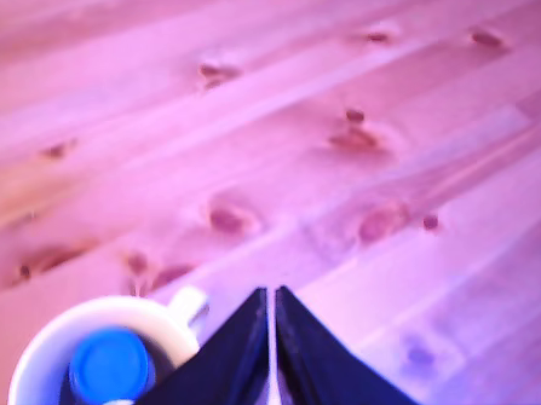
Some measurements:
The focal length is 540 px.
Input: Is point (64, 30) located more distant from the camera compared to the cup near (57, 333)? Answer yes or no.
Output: yes
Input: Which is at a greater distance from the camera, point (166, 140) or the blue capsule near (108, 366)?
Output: point (166, 140)
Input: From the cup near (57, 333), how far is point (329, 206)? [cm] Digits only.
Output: 21.7
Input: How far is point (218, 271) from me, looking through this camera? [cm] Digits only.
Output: 36.4
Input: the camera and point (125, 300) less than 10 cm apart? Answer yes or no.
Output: no
